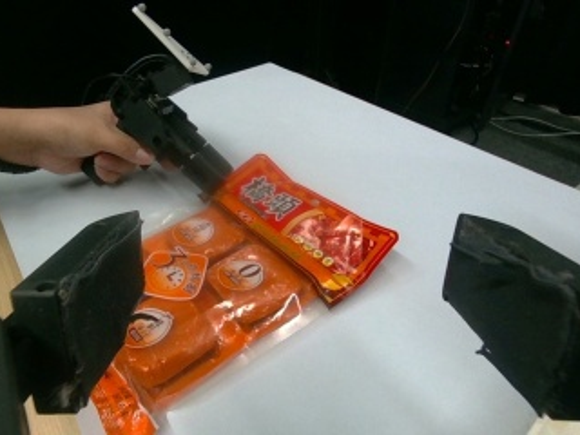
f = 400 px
* **pixel (272,289) camera range:** 12 inches
* **larger camera distance pixel (412,287) or pixel (269,162):** Pixel (269,162)
* **3D dist pixel (412,287) to pixel (477,120):** 65 inches
* **lens-to-pixel (243,338) distance:** 11 inches
* **depth of pixel (477,120):** 69 inches
* **farther-by pixel (240,227) vs pixel (472,265):** 11 inches
* **Euclidean pixel (269,162)–pixel (272,289):** 7 inches
